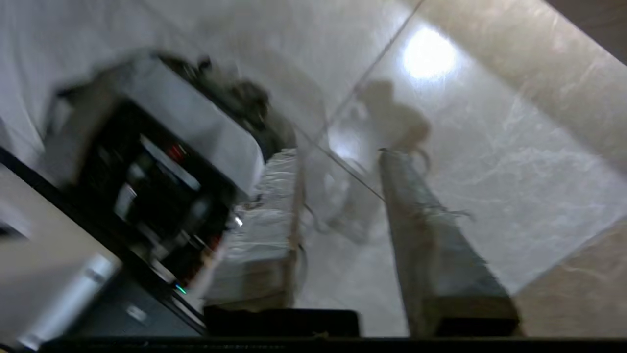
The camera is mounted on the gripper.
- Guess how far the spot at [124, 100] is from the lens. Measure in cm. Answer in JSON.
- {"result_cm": 55}
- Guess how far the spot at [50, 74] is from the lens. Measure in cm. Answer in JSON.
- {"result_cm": 88}
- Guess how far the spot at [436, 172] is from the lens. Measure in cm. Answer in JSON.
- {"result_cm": 68}
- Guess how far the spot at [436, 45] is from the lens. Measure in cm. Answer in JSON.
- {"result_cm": 62}
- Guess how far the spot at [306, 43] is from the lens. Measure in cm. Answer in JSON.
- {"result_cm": 68}
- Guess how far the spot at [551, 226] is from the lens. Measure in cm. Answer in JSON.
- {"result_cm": 65}
